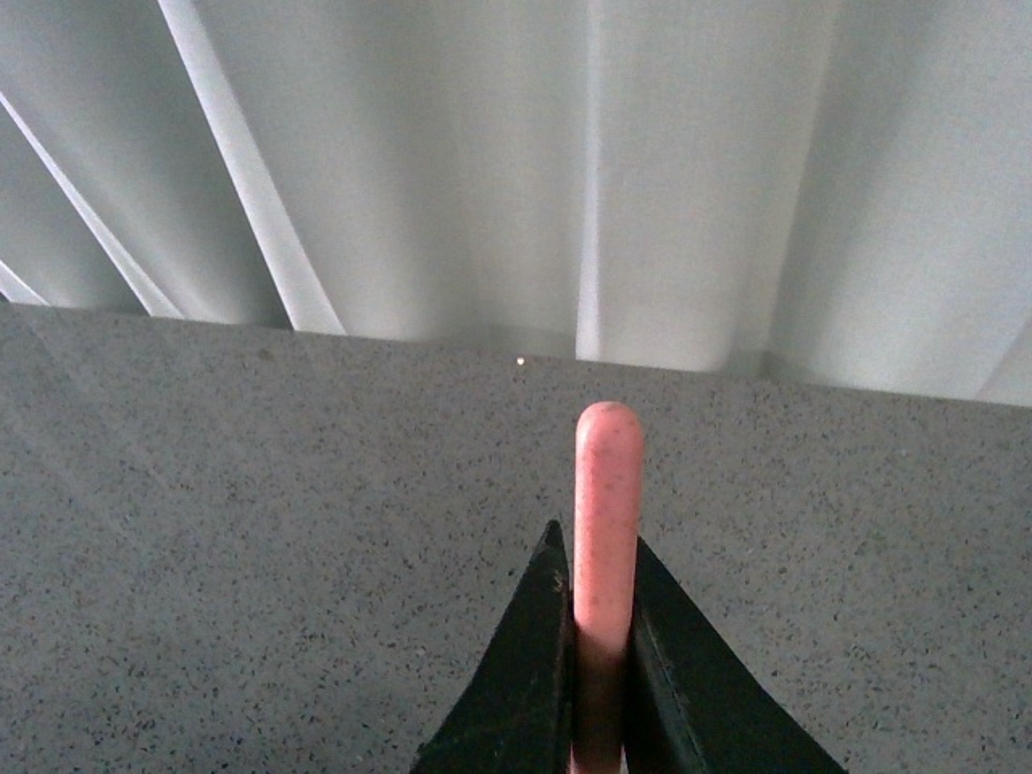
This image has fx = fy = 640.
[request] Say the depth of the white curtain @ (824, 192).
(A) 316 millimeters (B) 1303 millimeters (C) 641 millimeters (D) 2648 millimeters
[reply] (A)
